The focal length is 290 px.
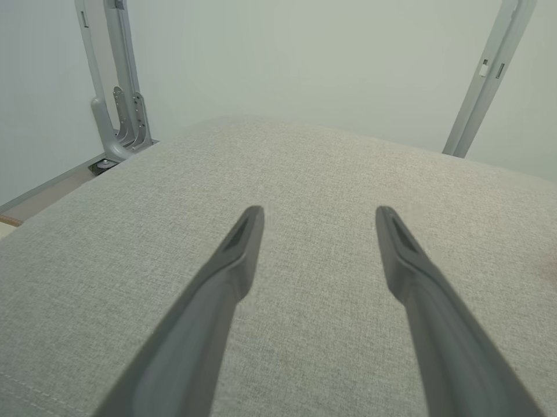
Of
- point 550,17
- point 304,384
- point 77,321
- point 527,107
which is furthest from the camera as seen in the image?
point 527,107

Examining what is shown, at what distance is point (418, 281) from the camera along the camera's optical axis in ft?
0.242

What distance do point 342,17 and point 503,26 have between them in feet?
1.214

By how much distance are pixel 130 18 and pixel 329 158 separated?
32.57 inches

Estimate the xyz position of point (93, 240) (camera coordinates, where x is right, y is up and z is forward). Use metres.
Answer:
(-0.159, -0.028, 0.259)

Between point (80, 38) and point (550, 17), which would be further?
point (80, 38)

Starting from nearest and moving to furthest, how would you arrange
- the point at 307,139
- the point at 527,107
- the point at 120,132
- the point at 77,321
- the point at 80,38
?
the point at 77,321 → the point at 307,139 → the point at 527,107 → the point at 80,38 → the point at 120,132

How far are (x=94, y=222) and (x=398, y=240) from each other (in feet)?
0.923

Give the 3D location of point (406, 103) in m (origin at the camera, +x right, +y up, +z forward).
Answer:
(0.343, 0.284, 0.715)

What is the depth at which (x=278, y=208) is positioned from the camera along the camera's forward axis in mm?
296

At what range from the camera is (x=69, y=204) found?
30.1 centimetres

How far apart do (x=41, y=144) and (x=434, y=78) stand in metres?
0.987

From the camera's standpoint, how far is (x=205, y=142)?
1.393ft

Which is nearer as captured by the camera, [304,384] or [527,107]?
[304,384]

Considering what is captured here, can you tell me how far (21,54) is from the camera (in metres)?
0.628

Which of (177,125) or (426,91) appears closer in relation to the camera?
(426,91)

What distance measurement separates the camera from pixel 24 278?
232 millimetres

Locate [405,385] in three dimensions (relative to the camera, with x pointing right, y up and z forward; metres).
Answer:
(0.083, -0.116, 0.177)

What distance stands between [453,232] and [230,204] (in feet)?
0.765

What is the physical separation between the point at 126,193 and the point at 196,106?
2.282ft

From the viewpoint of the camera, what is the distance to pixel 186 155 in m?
0.387

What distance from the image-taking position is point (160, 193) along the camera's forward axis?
315 mm

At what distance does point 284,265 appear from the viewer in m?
0.241
